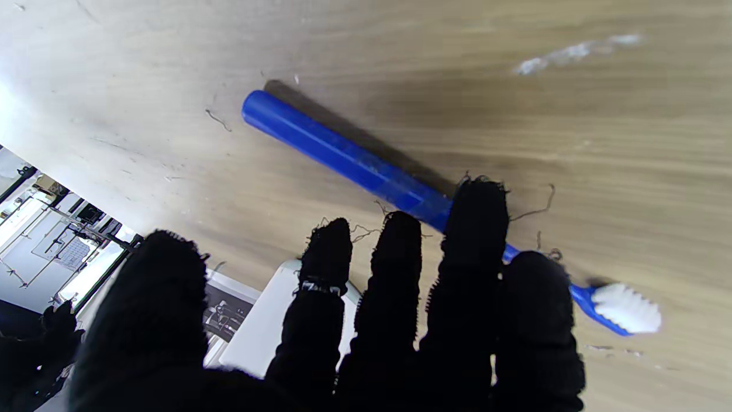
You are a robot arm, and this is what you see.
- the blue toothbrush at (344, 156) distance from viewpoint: 124 millimetres.
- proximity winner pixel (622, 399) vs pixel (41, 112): Pixel (622, 399).
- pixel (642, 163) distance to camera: 82 millimetres.
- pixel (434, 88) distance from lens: 92 millimetres.
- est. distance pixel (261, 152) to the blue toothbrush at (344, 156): 67 millimetres.
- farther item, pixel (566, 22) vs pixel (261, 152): Pixel (261, 152).
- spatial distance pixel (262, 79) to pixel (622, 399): 325 millimetres.
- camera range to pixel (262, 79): 122 millimetres.
